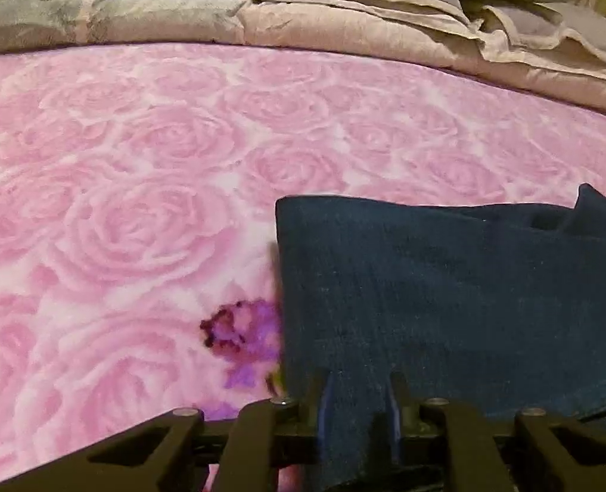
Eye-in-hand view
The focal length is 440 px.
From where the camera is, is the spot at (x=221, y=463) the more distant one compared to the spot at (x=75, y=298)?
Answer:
No
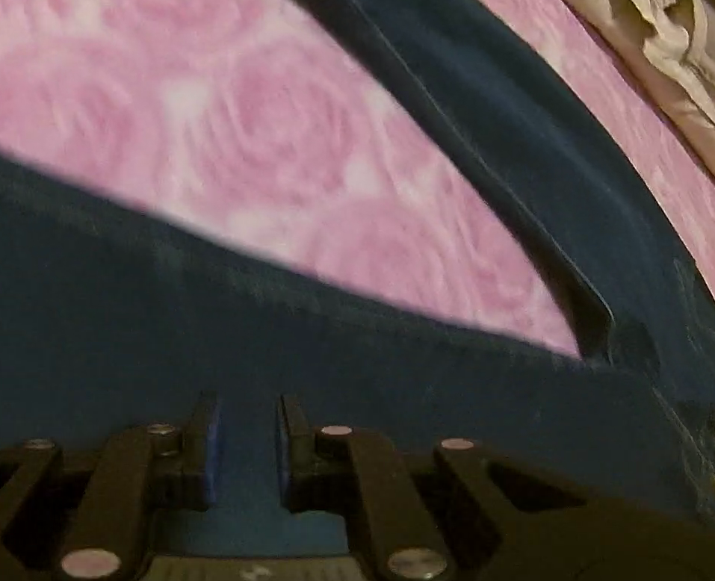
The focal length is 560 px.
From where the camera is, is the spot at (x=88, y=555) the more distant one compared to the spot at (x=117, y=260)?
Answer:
No
